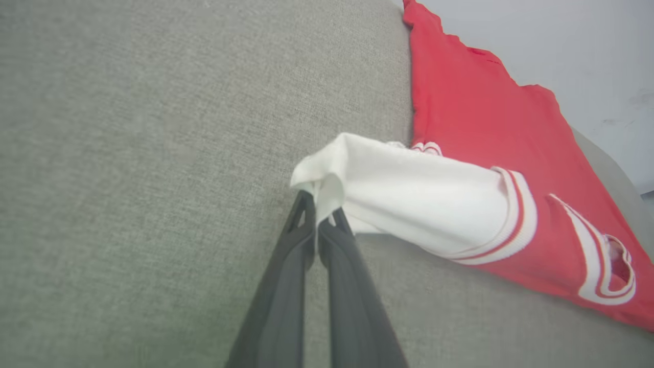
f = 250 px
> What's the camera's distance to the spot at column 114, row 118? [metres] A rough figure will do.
0.14 m from the camera.
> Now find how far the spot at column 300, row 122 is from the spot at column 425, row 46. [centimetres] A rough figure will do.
It's about 21 cm.
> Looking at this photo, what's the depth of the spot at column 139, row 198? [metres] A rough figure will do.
0.13 m from the camera.
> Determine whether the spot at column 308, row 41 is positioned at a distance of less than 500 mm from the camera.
Yes
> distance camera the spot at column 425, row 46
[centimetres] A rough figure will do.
About 29 cm.
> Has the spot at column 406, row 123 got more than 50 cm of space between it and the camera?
No
